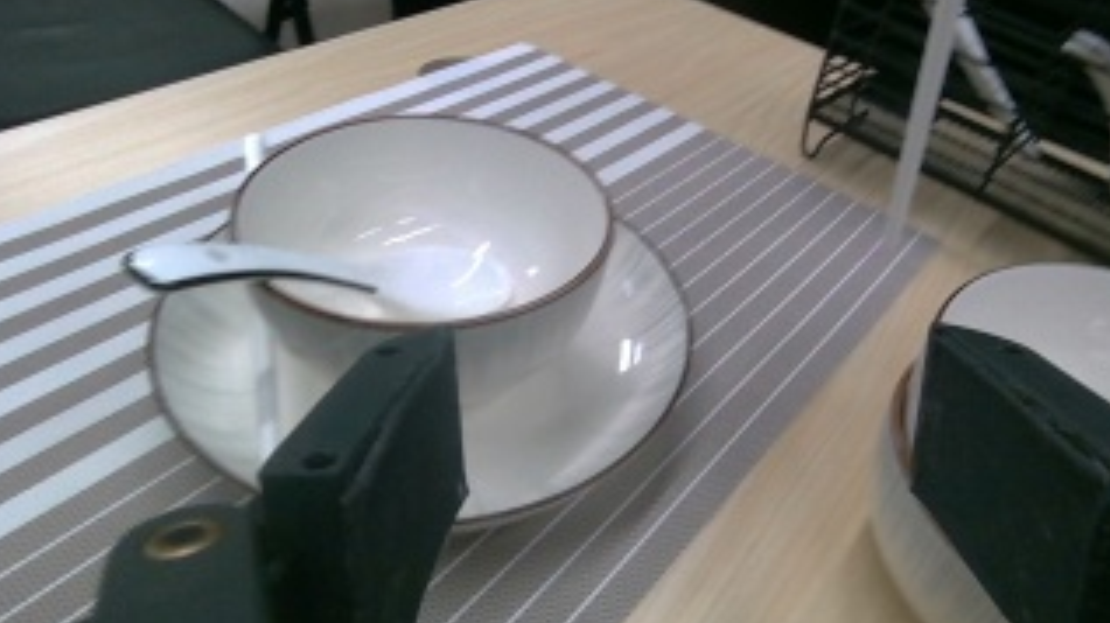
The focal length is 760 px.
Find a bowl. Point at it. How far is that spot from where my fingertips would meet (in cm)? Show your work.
Where the fingertips would meet: pixel (682, 379), depth ≈ 11.4 cm
Bowl: pixel (442, 201), depth ≈ 28.4 cm
Forward = object depth - fingertip depth = 28.4 - 11.4 = 17.0 cm
Right of the fingertips ≈ -7.5 cm
Down from the fingertips ≈ -5.5 cm
Straight-line distance = √(forward² + right² + down²) = √(17.0² + (-7.5)² + (-5.5)²) = 19.4 cm
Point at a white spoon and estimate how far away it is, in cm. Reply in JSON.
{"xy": [432, 285], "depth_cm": 25.7}
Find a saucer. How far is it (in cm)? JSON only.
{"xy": [558, 428], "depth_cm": 26.4}
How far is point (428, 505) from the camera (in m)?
0.088
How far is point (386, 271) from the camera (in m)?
0.249
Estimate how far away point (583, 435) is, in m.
0.261
